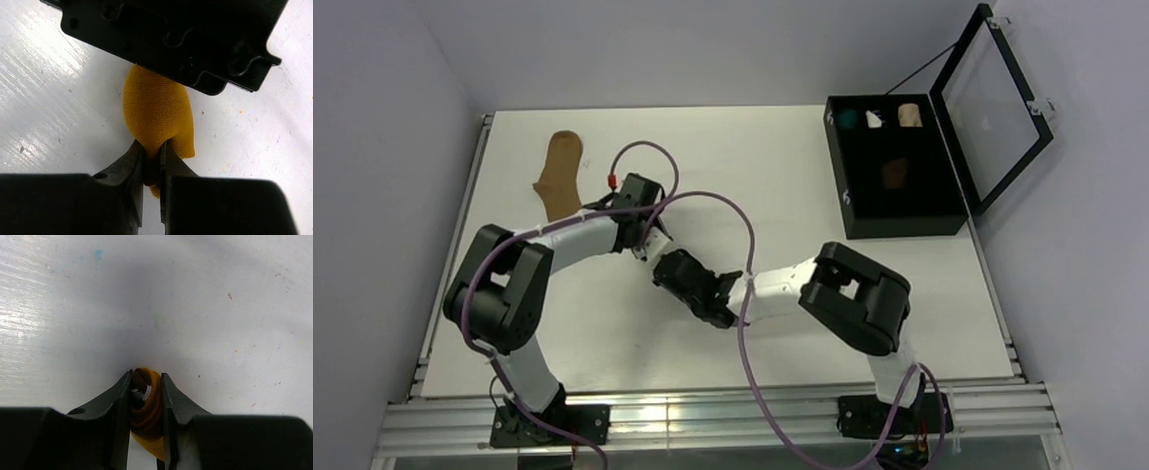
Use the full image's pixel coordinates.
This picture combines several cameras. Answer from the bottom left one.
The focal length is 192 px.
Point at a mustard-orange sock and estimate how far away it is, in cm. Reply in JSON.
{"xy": [147, 406], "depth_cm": 12.5}
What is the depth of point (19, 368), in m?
0.123
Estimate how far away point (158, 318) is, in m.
0.141
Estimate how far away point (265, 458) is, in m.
0.029
